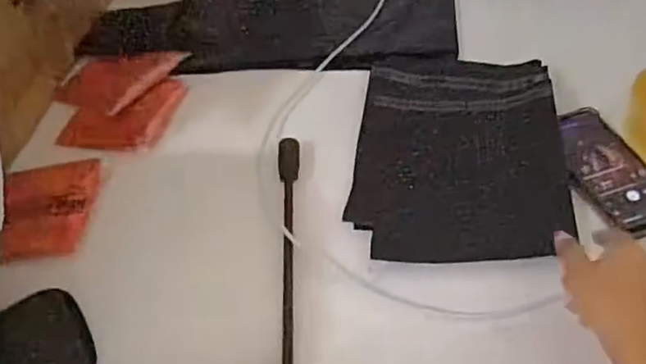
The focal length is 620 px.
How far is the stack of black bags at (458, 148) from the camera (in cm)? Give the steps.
Edges: (342, 216), (575, 216)
True size ~ 24.8 cm
Apparent size = 575 - 342 = 233 px
Distance = focal length * true size / apparent size = 620 * 24.8 / 233 = 66.0 cm
